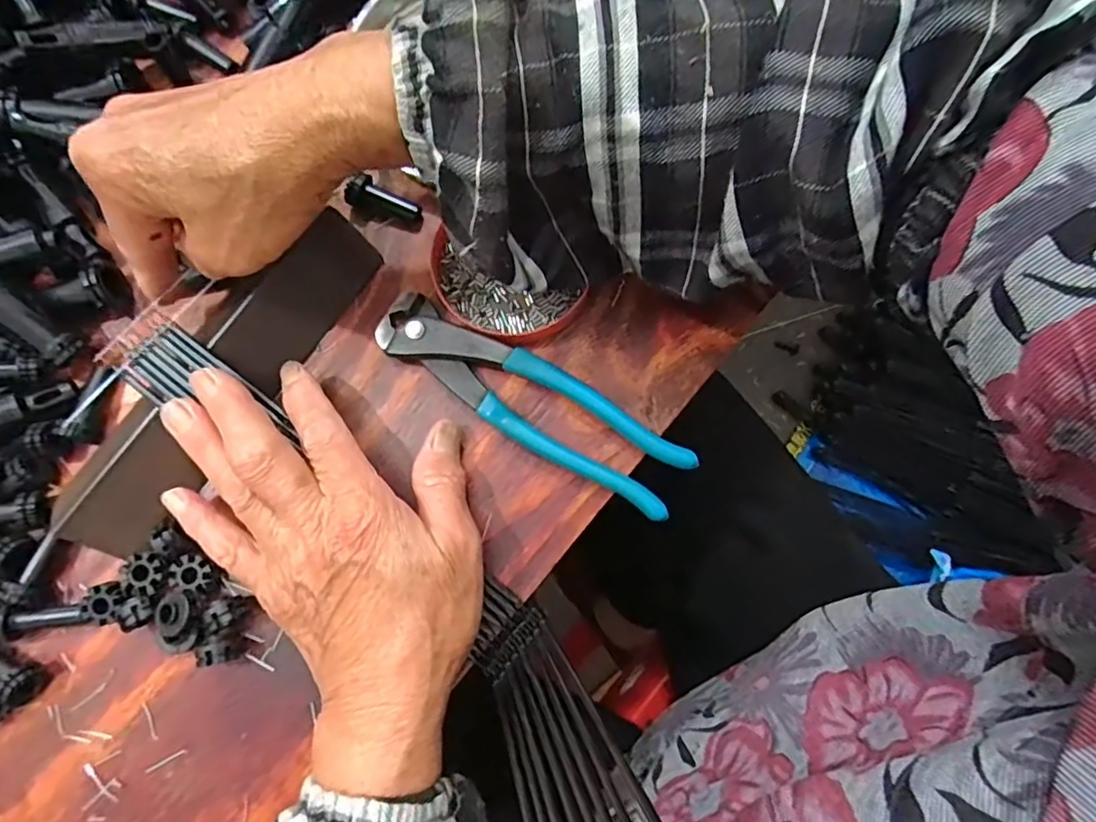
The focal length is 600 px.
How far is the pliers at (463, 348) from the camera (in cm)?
29.4
